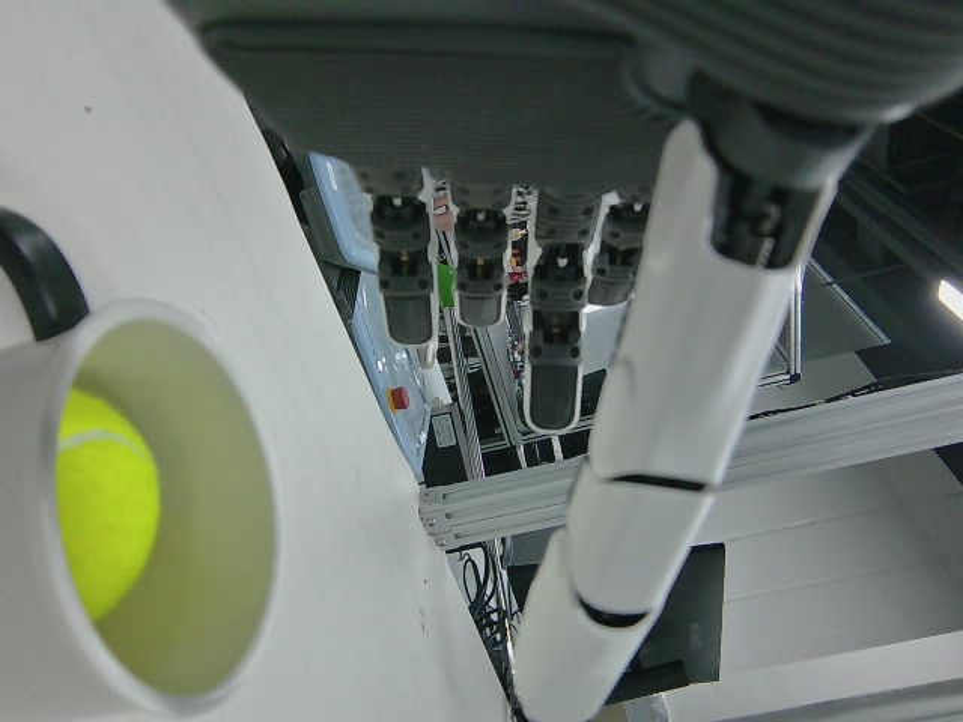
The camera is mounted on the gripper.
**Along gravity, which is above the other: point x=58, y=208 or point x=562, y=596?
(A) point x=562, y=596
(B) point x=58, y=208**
A

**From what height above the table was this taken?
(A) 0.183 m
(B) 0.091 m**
A

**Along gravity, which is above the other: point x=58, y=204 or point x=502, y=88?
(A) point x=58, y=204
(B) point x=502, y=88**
B

